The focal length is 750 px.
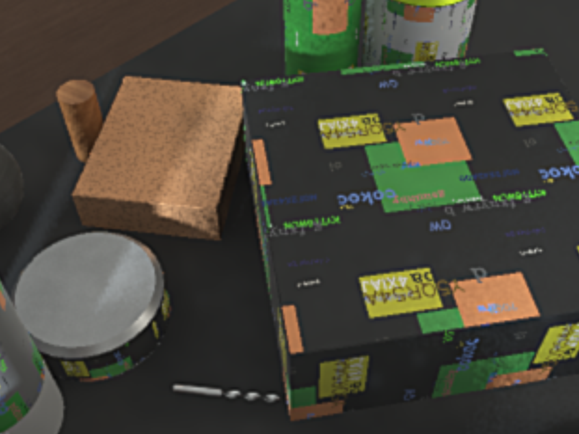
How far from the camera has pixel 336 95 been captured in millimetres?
467

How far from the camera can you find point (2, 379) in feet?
1.117

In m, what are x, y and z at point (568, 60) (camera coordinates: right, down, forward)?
(0.227, -0.127, 0.600)

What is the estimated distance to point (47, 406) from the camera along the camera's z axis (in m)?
0.387

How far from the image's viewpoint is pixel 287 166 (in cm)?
42.8

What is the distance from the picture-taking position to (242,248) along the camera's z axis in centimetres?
48.2

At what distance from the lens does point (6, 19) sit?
169.4 cm

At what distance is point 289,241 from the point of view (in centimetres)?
39.4

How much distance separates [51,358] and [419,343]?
0.196 meters

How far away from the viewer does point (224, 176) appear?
1.576ft

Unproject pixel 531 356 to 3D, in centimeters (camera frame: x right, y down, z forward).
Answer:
(12.9, 7.4, 39.3)

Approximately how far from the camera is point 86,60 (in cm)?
159.9

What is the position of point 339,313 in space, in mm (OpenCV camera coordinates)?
(25, 47, 364)
